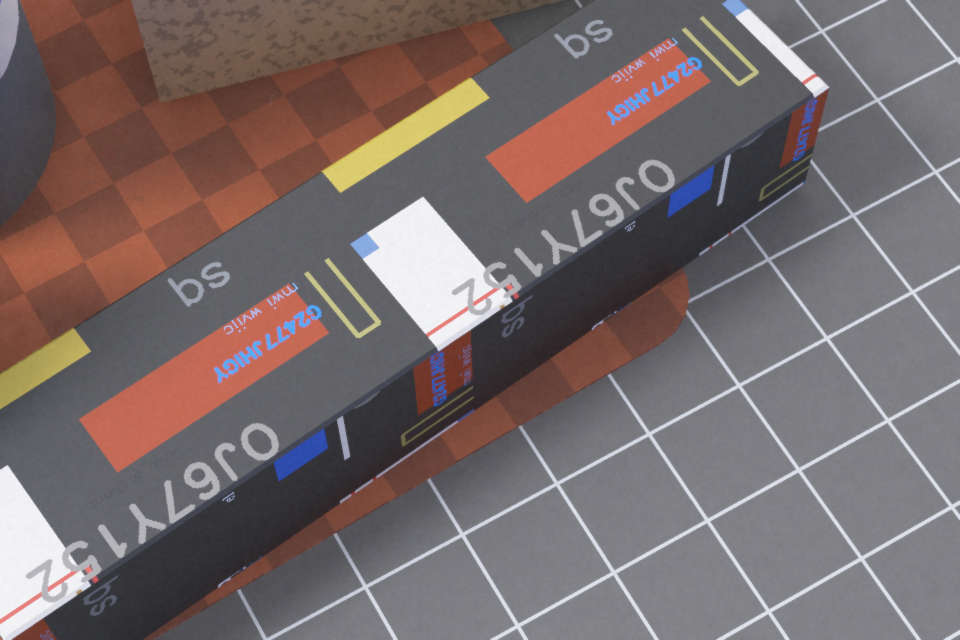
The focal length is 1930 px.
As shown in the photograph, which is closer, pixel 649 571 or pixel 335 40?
pixel 649 571

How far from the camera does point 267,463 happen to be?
0.37 m

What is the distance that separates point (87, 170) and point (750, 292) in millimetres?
156

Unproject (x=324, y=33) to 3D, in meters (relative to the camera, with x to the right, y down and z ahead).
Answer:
(-0.037, -0.067, 0.453)

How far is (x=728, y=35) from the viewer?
0.42 metres

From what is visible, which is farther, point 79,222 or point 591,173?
point 79,222

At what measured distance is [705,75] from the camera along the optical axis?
41.2cm

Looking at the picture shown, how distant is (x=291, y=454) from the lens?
0.37m

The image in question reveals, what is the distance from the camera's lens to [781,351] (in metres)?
0.43

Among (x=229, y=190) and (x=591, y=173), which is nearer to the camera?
(x=591, y=173)

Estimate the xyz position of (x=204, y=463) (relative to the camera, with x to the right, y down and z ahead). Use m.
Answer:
(-0.053, 0.028, 0.371)

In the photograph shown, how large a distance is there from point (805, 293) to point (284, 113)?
0.424 feet

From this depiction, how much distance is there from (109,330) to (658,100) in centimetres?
12.4

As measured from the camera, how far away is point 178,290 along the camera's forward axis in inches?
15.31

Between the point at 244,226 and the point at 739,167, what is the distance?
0.11 metres

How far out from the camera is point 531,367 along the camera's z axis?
1.382 feet

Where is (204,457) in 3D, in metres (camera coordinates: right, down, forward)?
(-0.053, 0.027, 0.372)

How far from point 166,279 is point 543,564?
98 mm

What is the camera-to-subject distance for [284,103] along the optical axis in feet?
1.50

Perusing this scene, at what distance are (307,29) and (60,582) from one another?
15.2 cm

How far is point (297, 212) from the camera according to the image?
15.63 inches
